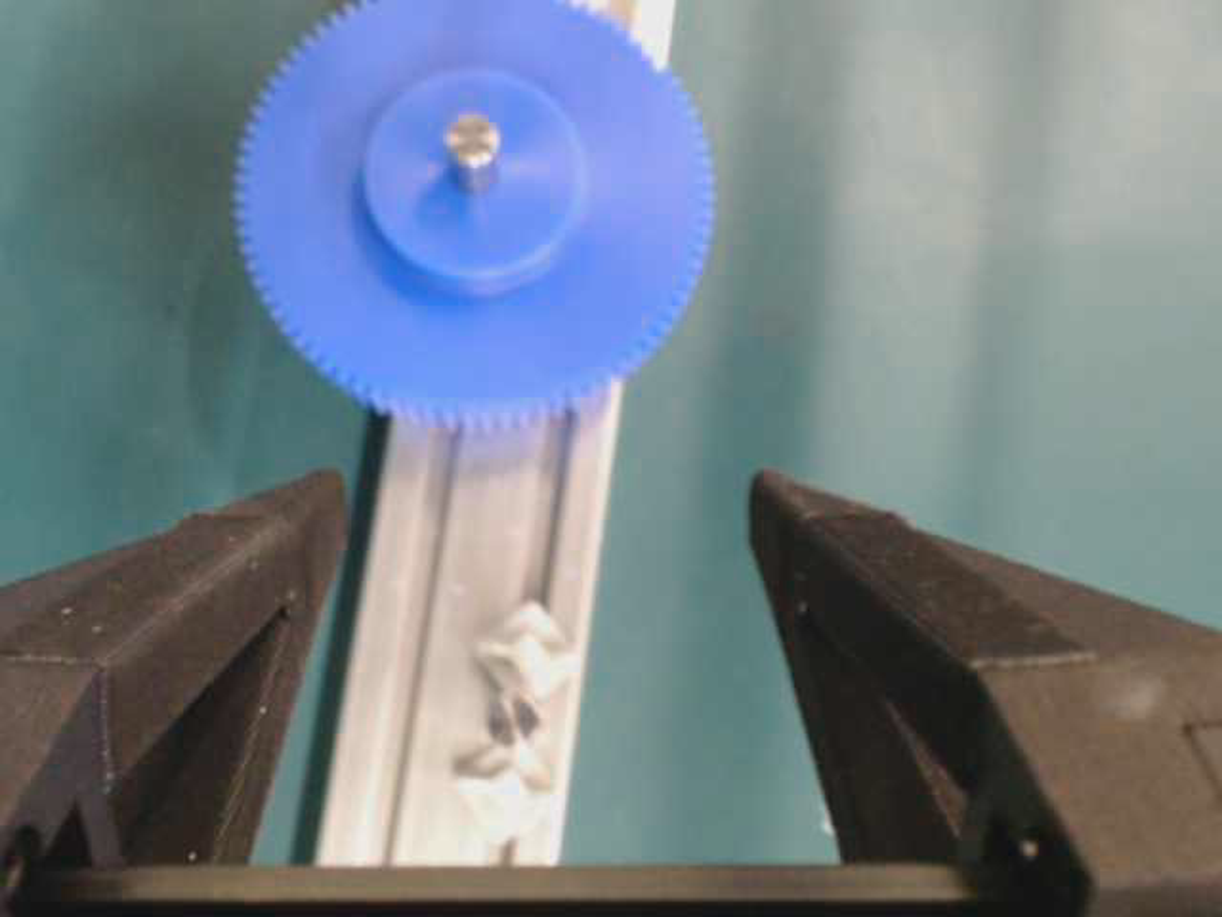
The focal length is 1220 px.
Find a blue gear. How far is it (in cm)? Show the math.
Position in the image: (482, 310)
Endpoints: (237, 213), (711, 213)
Size in the image = 711 − 237 = 474 px
Real size ≈ 11.6 cm
Distance = focal length × real size / size in the image = 1220 × 11.6 / 474 = 29.9 cm
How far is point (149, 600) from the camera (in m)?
0.108
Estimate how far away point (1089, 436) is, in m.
0.352
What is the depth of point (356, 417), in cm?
34.4
